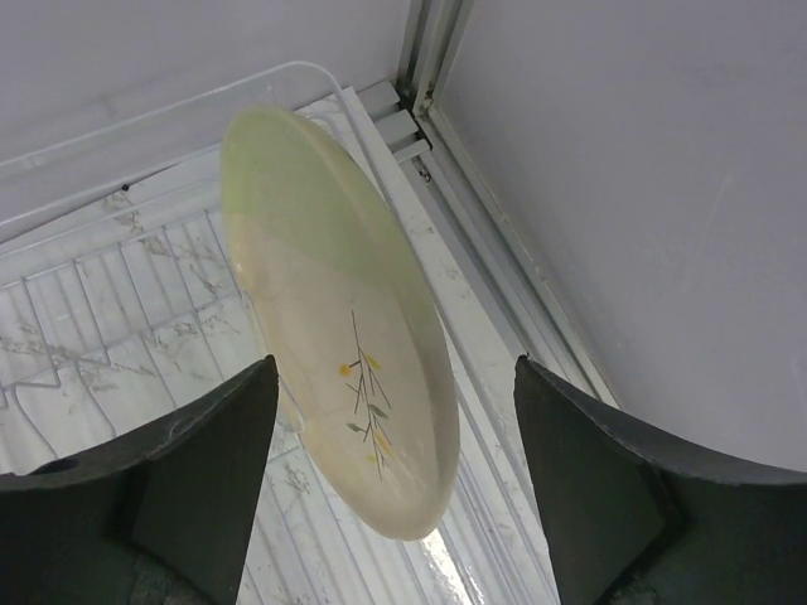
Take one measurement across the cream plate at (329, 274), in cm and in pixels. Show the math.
Actual size ≈ 18.3 cm
Edge pixels: (270, 107), (422, 536)
Size in pixels = √((422 - 270)² + (536 - 107)²) = 455 px
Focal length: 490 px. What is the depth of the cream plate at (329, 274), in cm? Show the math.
Depth = focal length · actual size / size in pixels = 490 · 18.3 / 455 = 19.7 cm
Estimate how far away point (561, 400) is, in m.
0.11
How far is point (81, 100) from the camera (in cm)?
26.9
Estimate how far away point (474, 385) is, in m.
0.36
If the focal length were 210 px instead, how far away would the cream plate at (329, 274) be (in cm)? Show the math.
Depth = focal length · actual size / size in pixels = 210 · 18.3 / 455 = 8.4 cm
